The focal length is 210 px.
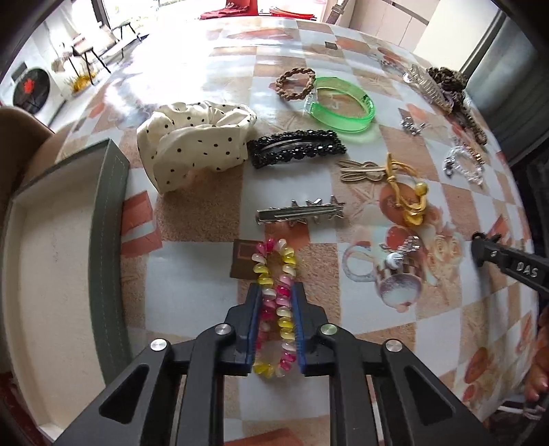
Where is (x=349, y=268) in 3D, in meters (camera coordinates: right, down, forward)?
(0.056, 0.026, 0.155)

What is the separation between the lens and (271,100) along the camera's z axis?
0.650 feet

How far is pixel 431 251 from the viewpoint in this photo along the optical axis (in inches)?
6.49

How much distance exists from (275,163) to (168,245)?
0.11 meters

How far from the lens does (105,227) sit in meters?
0.13

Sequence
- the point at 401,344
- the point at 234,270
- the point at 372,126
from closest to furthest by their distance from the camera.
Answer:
the point at 401,344, the point at 234,270, the point at 372,126

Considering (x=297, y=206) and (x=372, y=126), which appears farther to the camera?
(x=372, y=126)

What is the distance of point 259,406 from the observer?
4.73 inches

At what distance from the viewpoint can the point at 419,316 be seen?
0.482 feet

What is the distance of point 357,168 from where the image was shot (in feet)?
0.59

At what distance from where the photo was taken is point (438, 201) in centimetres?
18.1

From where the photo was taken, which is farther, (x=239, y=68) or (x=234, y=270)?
(x=239, y=68)

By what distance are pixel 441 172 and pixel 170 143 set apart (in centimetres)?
28.5

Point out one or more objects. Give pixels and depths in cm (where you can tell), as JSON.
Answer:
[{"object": "tray", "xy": [106, 219], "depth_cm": 13.2}, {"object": "coil hair tie", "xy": [274, 274]}]

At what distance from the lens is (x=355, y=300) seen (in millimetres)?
148

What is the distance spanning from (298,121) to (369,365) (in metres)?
0.21

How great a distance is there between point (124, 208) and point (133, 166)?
4.4 centimetres

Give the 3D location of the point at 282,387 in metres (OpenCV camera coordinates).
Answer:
(0.004, 0.112, 0.126)
